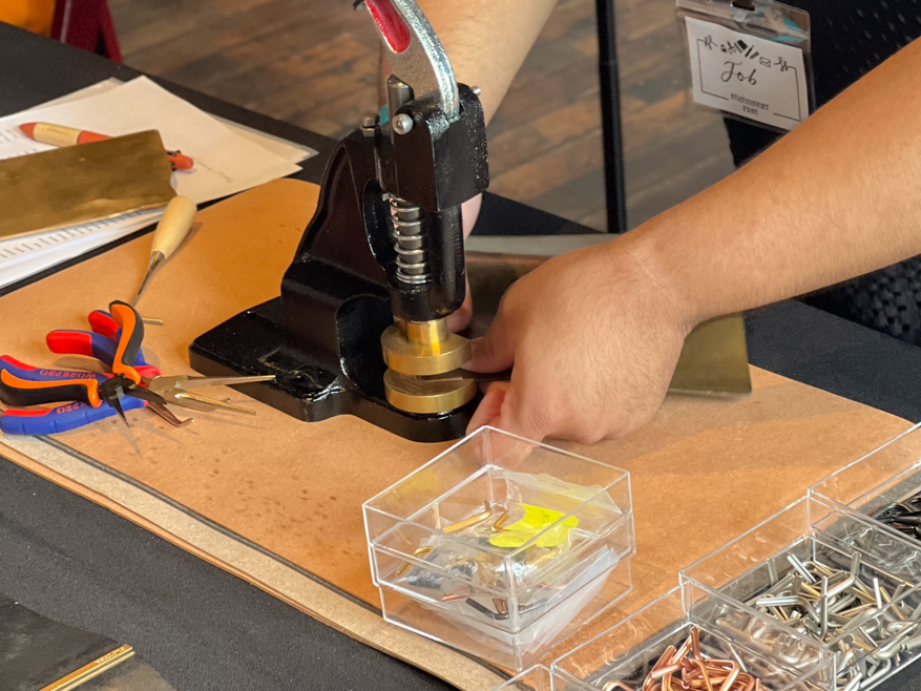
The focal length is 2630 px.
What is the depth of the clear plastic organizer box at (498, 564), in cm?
114.6
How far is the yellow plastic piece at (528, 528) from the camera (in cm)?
114.1
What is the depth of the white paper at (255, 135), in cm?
156.5
